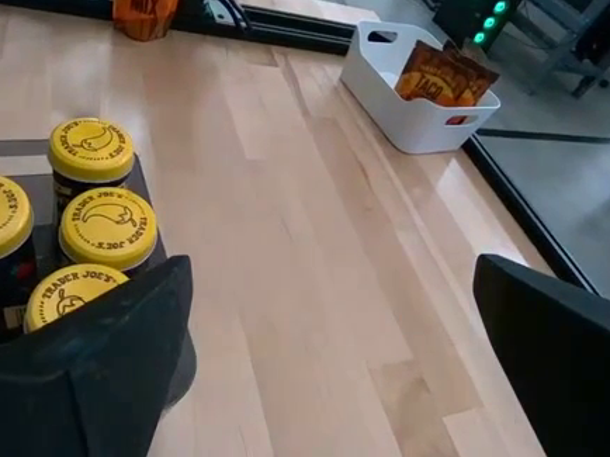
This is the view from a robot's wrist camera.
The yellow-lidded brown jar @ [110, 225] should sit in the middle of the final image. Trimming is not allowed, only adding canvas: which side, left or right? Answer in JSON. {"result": "left"}
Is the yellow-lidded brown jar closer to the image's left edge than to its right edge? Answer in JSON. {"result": "yes"}
